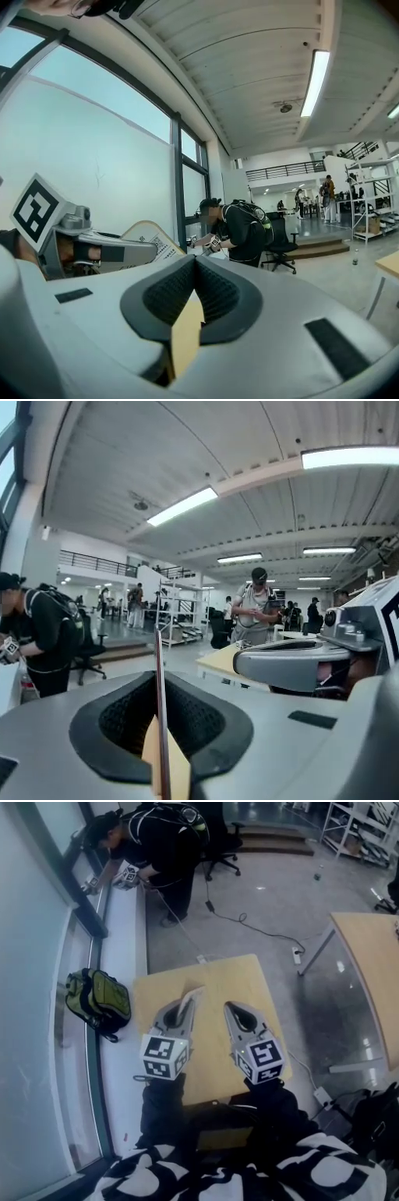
**distance camera the spot at pixel (119, 645)
(a) 1.6 m
(b) 4.7 m
(c) 2.7 m
(d) 0.9 m**
c

**quick check: the spot at pixel (187, 471) or the spot at pixel (124, 516) closer to cam?
(a) the spot at pixel (124, 516)
(b) the spot at pixel (187, 471)**
b

**Distance from the spot at pixel (260, 523) to the spot at pixel (94, 649)?
(a) 6.2 m
(b) 3.7 m
(c) 1.3 m
(d) 2.2 m**
b

**From the camera, how far is the spot at pixel (248, 522)?
(a) 5.3 m
(b) 10.3 m
(c) 2.8 m
(d) 19.9 m**
c

**Depth estimate for the spot at pixel (234, 551), please.
(a) 4.0 m
(b) 2.9 m**
a

**Roughly how far is the spot at pixel (234, 551) from the spot at pixel (119, 645) in the actual scene?
(a) 3.7 m
(b) 5.3 m**
a

**Depth check: which is nearer the camera, the spot at pixel (260, 523) or the spot at pixel (94, 649)?
(a) the spot at pixel (260, 523)
(b) the spot at pixel (94, 649)**
b

